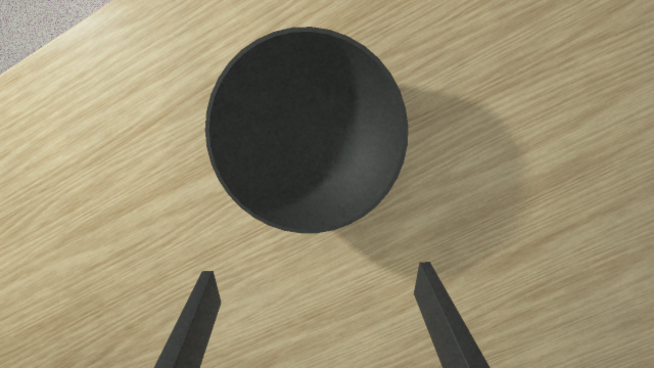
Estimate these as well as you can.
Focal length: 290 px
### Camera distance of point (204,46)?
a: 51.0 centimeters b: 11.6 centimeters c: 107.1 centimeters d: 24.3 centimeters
d: 24.3 centimeters

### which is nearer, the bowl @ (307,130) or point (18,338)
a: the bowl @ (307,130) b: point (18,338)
a: the bowl @ (307,130)

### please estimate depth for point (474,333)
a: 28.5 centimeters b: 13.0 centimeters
a: 28.5 centimeters

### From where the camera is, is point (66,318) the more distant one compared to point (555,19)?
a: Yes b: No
a: Yes

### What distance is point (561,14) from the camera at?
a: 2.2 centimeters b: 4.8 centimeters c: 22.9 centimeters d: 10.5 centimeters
c: 22.9 centimeters

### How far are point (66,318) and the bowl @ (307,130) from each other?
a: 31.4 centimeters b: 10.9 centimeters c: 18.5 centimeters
a: 31.4 centimeters

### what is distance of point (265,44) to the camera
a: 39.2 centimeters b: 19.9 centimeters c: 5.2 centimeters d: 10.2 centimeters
b: 19.9 centimeters

